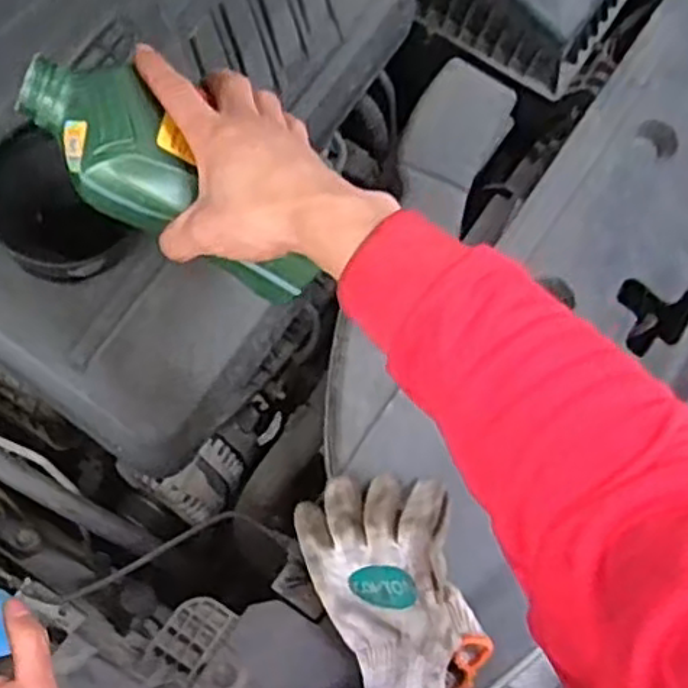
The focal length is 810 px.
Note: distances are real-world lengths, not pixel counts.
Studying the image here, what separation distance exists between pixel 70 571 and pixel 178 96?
57.5 centimetres

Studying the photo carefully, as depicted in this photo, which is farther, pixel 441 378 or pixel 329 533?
pixel 329 533

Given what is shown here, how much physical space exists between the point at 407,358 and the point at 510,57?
0.557 metres

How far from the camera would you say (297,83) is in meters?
0.797

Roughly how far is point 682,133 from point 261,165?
51.7 cm

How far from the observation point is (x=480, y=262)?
0.458 m

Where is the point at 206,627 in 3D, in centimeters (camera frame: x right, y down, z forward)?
(-11.3, 23.3, 62.8)

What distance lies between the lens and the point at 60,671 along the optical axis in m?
0.581

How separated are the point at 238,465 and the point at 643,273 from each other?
43.5 centimetres

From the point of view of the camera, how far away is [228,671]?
61.2 cm

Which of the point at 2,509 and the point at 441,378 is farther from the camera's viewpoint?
the point at 2,509

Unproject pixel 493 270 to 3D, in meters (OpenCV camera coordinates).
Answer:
(0.074, -0.034, 0.454)

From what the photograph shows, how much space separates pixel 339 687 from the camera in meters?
0.629

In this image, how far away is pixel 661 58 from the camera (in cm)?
89.6

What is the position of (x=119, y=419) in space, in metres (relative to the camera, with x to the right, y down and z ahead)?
(-0.188, 0.063, 0.656)

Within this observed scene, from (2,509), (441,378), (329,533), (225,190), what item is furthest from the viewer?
(2,509)

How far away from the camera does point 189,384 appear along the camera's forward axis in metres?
0.682

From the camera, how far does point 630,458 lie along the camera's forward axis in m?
0.403

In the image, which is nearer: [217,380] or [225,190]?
[225,190]

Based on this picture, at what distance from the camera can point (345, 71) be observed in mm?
816

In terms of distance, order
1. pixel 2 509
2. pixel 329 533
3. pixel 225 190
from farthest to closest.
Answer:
1. pixel 2 509
2. pixel 329 533
3. pixel 225 190

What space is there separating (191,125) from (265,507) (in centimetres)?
39.5

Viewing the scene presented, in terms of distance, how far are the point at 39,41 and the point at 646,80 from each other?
22.22 inches
